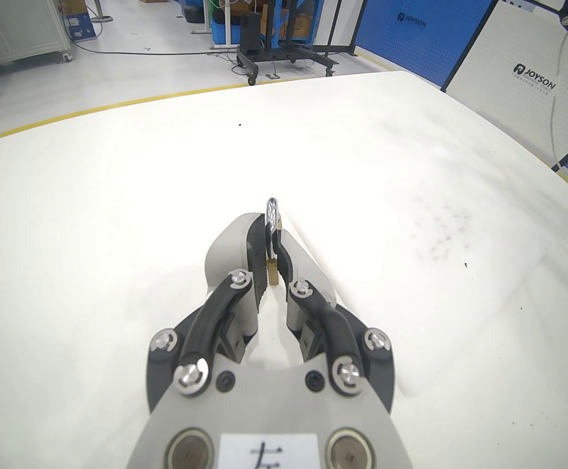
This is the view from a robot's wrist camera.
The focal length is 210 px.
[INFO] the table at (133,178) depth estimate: 7.7 inches.
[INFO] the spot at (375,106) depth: 14.6 inches.
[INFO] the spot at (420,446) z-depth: 4.7 inches.
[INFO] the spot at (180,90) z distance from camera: 67.1 inches.
